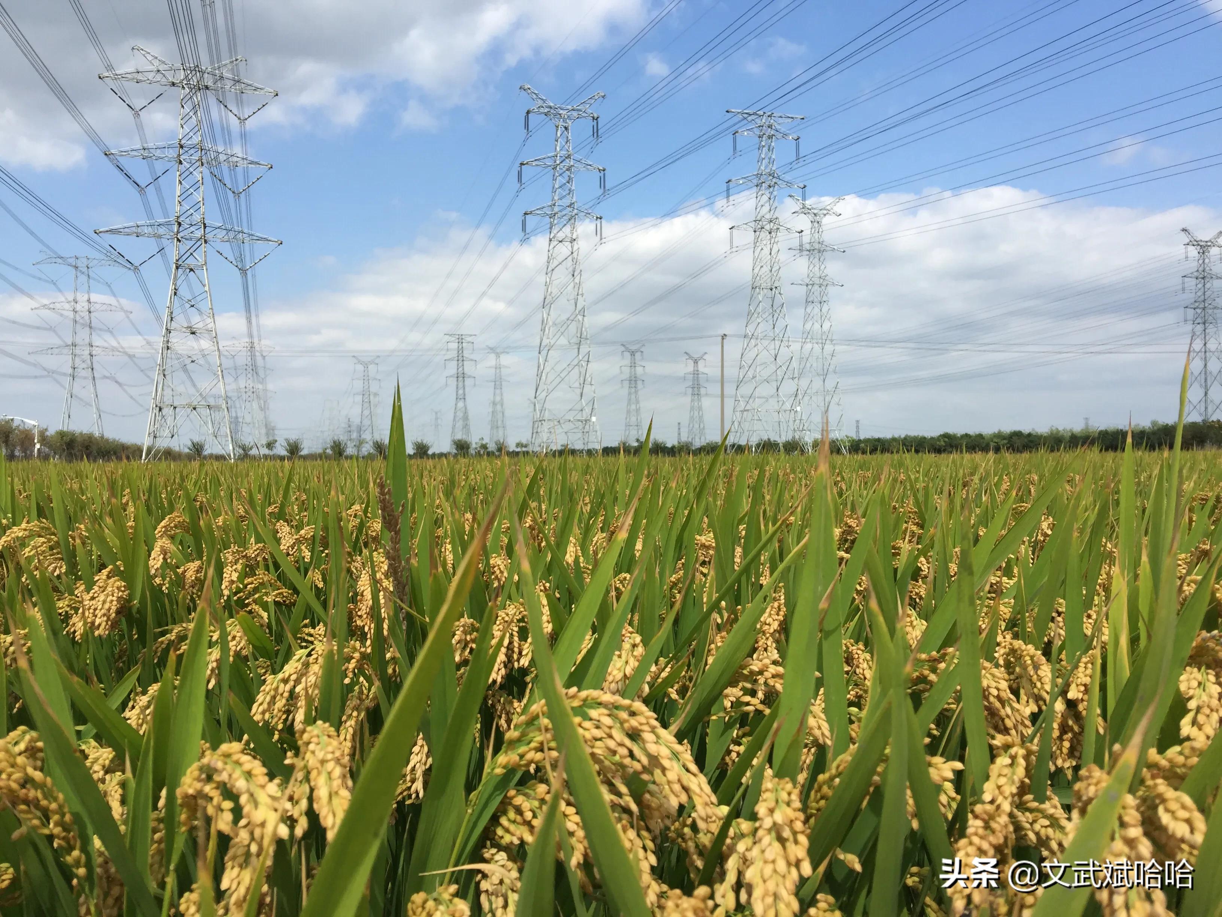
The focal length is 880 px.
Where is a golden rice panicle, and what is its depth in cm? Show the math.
Location: (319, 778)
Edges: (318, 723), (328, 841)
Span in the image = √((328 - 318)² + (841 - 723)²) = 118 px
Physical span ≈ 9.0 cm
Distance from the camera = focal length × physical span / span in the image = 880 × 9.0 / 118 = 67.1 cm
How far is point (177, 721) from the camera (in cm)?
79.7
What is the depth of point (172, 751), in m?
0.782
